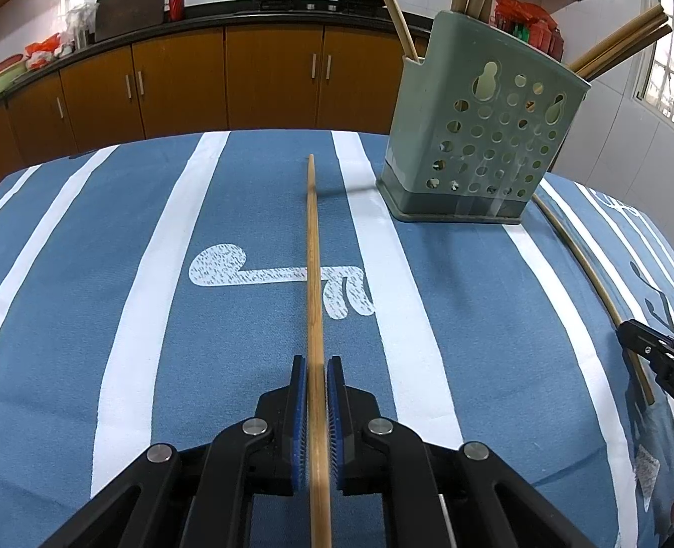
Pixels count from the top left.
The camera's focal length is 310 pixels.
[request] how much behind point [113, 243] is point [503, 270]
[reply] Depth difference is 30 mm.
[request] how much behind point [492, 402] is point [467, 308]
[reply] Depth difference is 39 mm.
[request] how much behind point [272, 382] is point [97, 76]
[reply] Depth difference is 660 mm.
